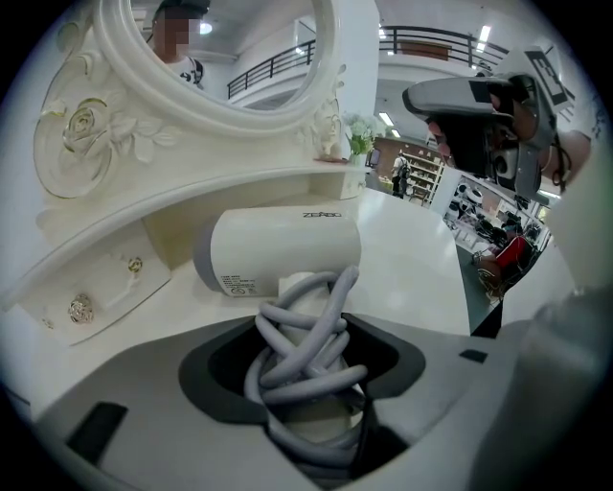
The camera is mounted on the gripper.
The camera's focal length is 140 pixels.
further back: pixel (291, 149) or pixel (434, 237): pixel (291, 149)
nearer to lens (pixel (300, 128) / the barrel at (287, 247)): barrel at (287, 247)
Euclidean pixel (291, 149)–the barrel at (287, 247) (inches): 12.2
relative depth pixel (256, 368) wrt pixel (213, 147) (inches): -4.2
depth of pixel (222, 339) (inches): 2.5
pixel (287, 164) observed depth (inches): 12.6
